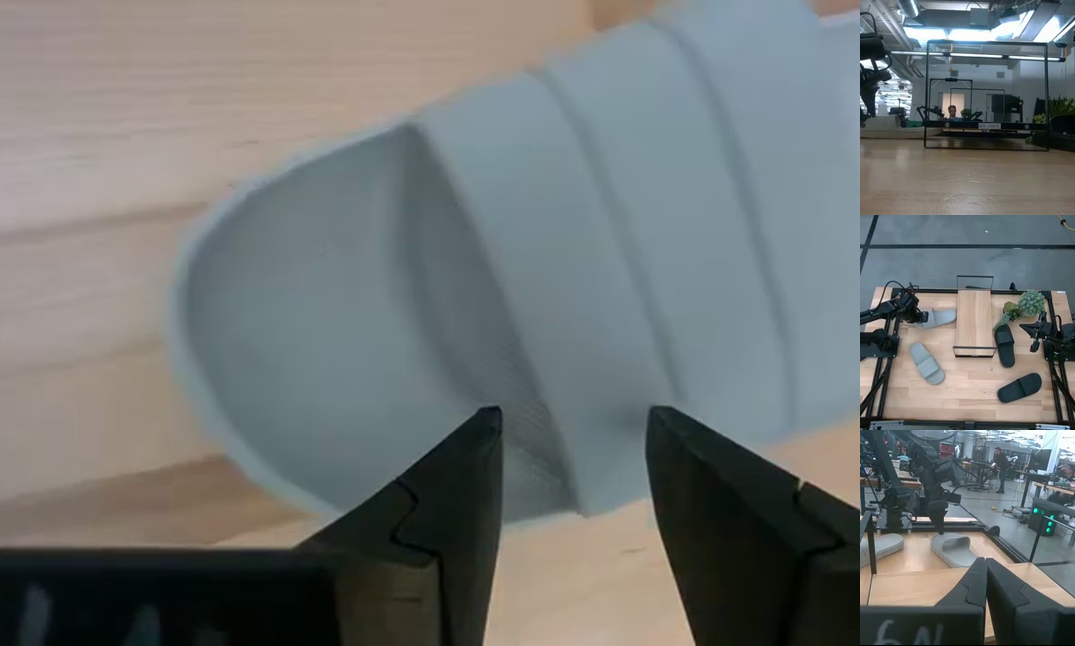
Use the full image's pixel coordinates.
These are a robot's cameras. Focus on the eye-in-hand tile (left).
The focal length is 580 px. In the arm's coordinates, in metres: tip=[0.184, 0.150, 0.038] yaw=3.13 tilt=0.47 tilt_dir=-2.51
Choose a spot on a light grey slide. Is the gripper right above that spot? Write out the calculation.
Light grey slide: at (649, 234)
Spot straight below the gripper: (545, 421)
Error right in the image ≈ 0.016 m
Error up in the image ≈ 0.036 m
Image right, in the arm's axes = (cos(yaw), sin(yaw)) = (cos(3.13), sin(3.13)) = (-1.000, 0.012)
Image up, in the arm's axes = (-sin(yaw), cos(yaw)) = (-0.012, -1.000)
Move = error right × image right + error up × image up = 0.016 × (-1.000, 0.012) + 0.036 × (-0.012, -1.000) = (-0.016, -0.036) m
Target = tip + move = (0.184, 0.150) + (-0.016, -0.036) = (0.168, 0.114) m
Length of the move = √((-0.016)² + (-0.036)²) = 0.039 m
Lined up (within 0.02 m)? 0.039 ≥ 0.02, so no
